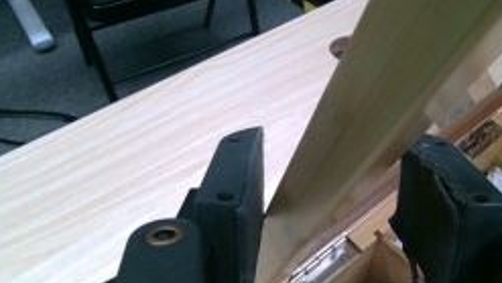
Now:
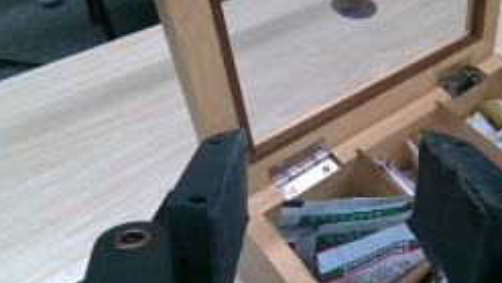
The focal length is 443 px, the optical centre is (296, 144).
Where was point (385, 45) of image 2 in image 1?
hidden
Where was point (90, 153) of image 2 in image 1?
[88, 237]
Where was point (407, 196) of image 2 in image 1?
out of view
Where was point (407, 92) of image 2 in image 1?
hidden
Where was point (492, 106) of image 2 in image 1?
out of view
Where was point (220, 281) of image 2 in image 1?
on the gripper
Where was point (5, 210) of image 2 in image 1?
out of view
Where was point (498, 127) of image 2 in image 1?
out of view
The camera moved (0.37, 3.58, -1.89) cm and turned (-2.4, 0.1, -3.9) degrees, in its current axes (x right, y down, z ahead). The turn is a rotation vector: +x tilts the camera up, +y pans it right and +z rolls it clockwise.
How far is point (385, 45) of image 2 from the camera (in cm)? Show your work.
Match in image 1: hidden, so can't triangulate
Depth ≈ 26.0 cm
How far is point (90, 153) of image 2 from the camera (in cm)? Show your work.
Match in image 1: (88, 237)
Lens distortion: small
Corrected for the turn = (88, 237) rotated by (2.4, -0.1, 3.9) degrees = (83, 204)
Shift in y = 204 - 153 = 51 px
Pixels from centre = 204 - 144 = 60 px
Depth = (focal length * move down - pixels from centre * move ahead) / shift = (443 * 3.58 - 60 * (-1.89)) / 51 = (1585.94 - (-113.4)) / 51 = 1699.34 / 51 = 33.3 cm
